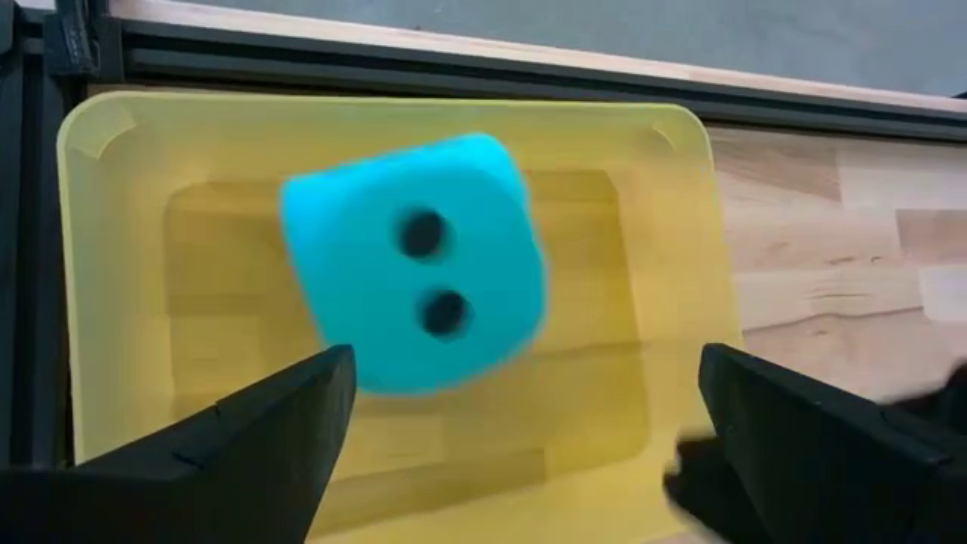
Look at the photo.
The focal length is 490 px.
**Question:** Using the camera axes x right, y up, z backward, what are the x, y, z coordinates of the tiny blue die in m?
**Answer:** (-0.024, 0.009, -0.163)

